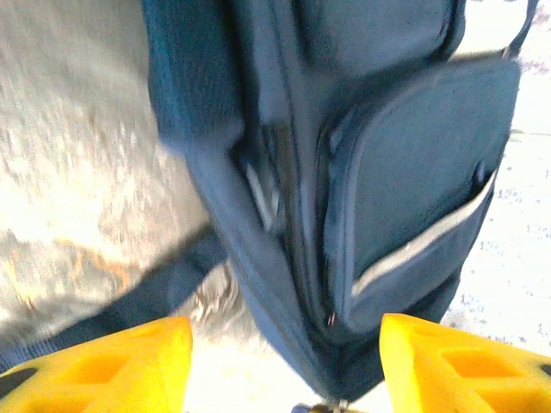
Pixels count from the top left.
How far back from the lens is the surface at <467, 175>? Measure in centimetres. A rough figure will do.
~28 cm

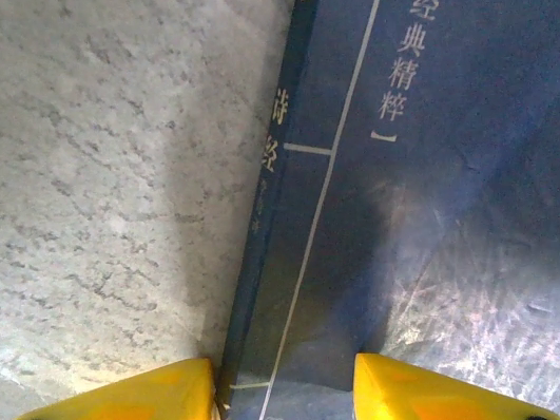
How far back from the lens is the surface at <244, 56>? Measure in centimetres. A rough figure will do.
~7 cm

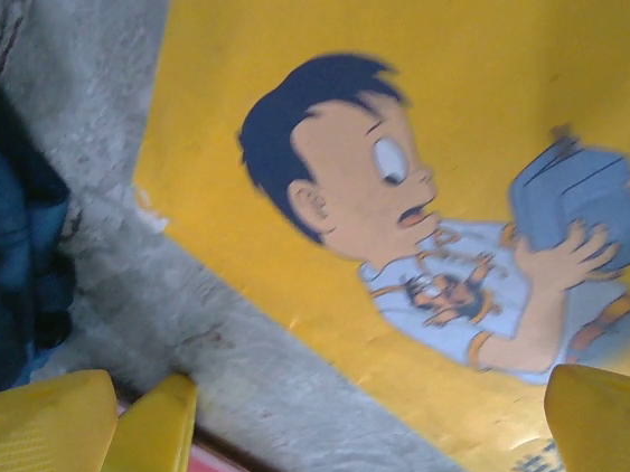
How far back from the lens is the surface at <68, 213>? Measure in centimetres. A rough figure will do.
~19 cm

